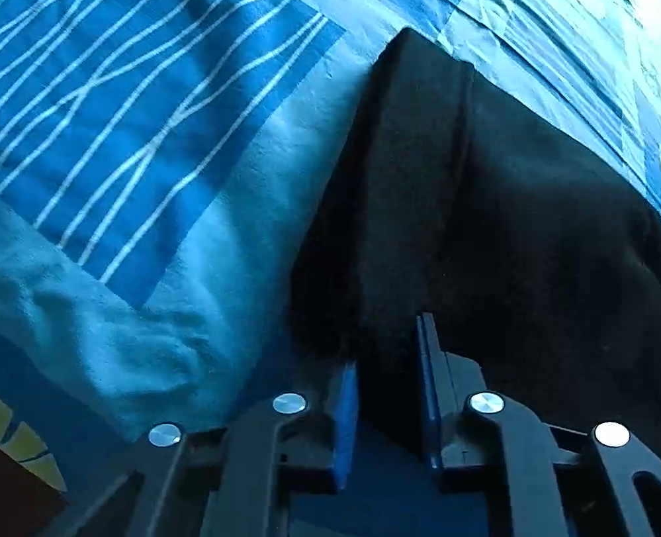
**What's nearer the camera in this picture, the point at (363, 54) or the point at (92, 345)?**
the point at (92, 345)

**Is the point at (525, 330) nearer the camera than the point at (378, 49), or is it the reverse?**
the point at (525, 330)

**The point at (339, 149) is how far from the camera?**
6.1 inches

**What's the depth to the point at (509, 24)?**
9.5 inches

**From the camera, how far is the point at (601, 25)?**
13.5 inches

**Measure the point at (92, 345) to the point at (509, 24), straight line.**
12.4 inches

